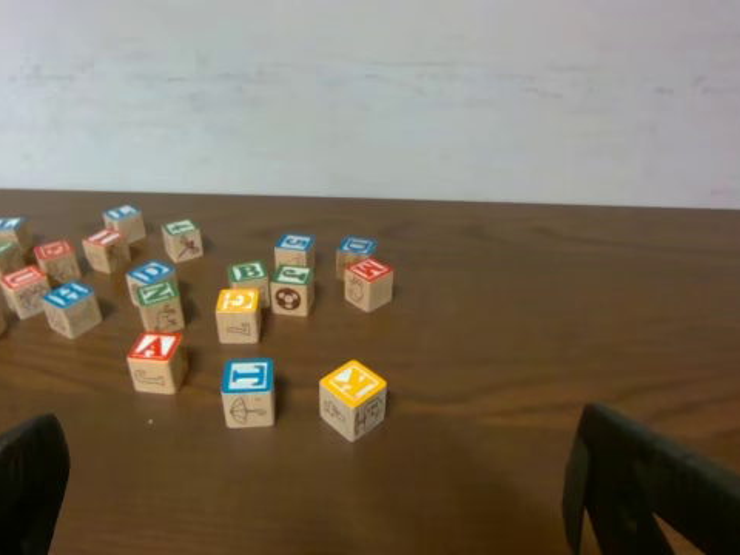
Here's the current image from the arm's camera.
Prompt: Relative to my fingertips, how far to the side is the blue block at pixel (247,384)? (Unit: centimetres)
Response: 4.0 centimetres to the left

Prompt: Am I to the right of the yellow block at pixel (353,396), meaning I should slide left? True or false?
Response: False

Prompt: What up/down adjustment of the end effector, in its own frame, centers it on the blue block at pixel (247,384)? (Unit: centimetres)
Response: 11.5 centimetres down

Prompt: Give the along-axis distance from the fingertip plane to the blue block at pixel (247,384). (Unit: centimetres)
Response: ~17.7 centimetres

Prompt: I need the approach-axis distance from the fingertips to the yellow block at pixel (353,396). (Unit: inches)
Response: ~6.5 inches

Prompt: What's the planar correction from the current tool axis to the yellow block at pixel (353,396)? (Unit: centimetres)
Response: 2.4 centimetres to the right, then 11.5 centimetres down

